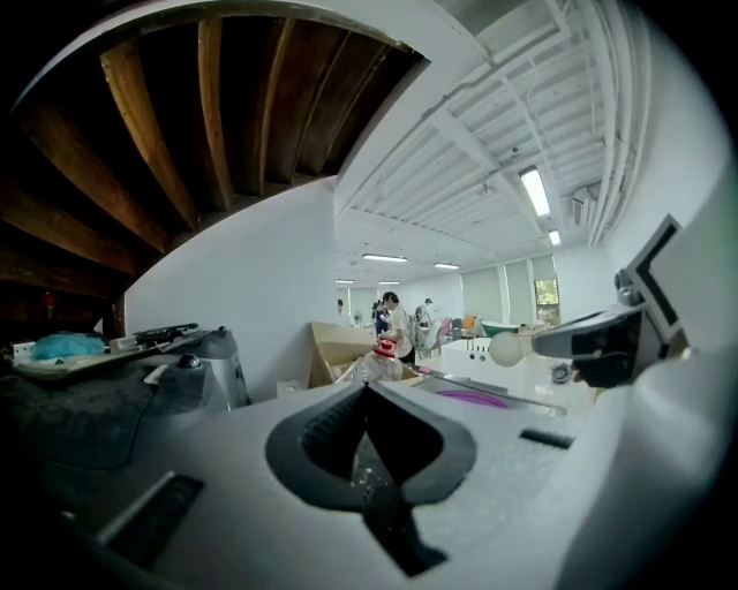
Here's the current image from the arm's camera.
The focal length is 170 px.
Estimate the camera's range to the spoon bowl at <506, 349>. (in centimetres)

18.0 cm.

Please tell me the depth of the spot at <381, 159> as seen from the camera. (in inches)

47.1 in.

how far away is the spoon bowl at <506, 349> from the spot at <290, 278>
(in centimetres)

138.6 cm.

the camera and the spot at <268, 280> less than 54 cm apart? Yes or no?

No.

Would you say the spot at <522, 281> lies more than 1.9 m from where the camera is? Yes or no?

Yes.

